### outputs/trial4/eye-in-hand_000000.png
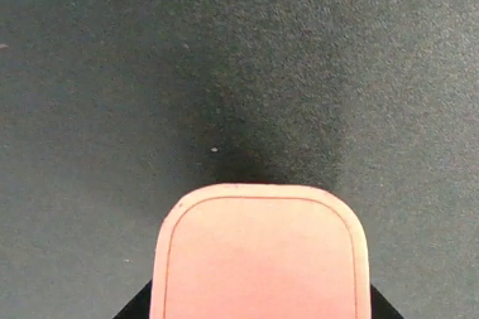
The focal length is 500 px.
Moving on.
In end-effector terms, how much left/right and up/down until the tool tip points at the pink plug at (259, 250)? 0.0 centimetres to the left, 2.3 centimetres up
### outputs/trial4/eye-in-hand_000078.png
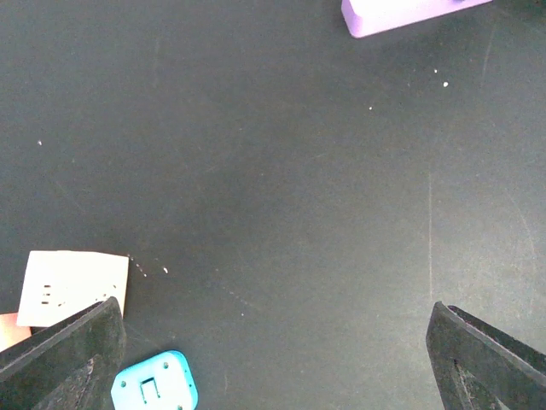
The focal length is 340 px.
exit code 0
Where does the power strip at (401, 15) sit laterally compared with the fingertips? 12.5 centimetres to the right
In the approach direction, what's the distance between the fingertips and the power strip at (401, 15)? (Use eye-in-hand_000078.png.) 32.0 centimetres
